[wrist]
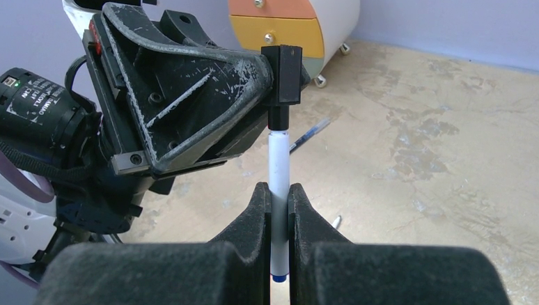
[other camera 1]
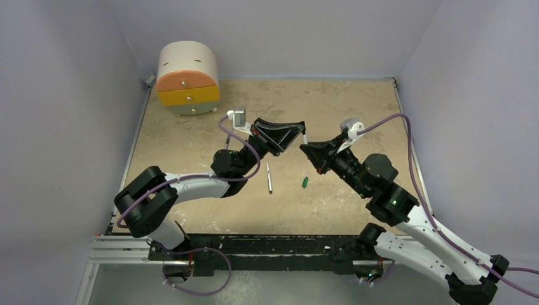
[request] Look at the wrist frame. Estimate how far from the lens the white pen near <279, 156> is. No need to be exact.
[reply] 12 centimetres
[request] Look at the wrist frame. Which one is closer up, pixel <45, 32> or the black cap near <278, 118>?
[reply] the black cap near <278, 118>
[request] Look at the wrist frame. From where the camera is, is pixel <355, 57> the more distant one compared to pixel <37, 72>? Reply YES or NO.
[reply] YES
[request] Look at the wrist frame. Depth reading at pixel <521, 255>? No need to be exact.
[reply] 35 centimetres
